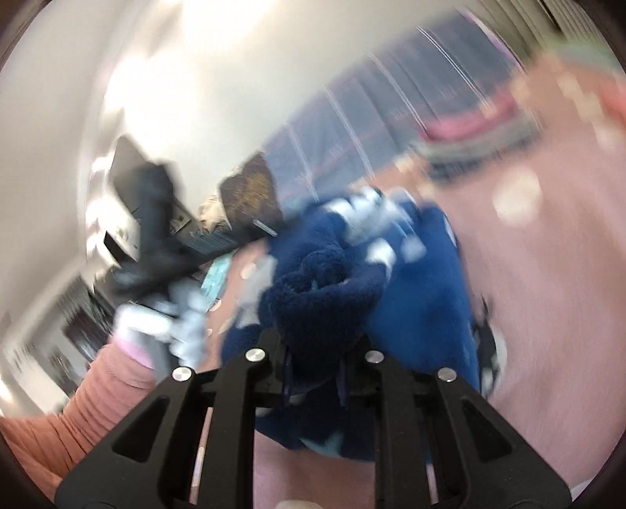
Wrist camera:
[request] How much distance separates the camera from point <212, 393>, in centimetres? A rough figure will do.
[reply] 6
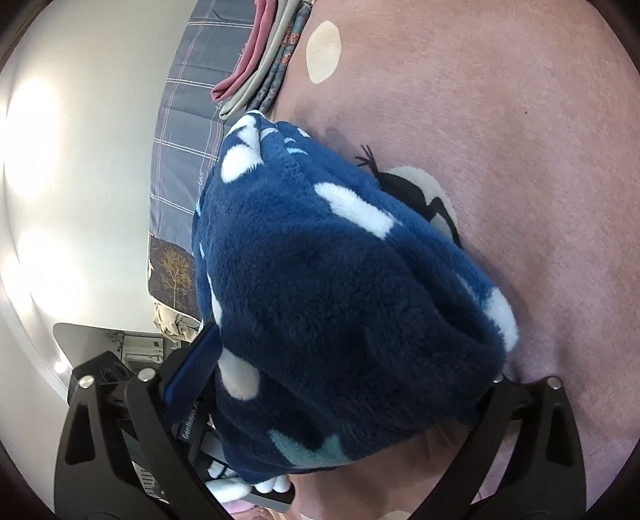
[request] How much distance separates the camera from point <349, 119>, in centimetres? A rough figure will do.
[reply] 15
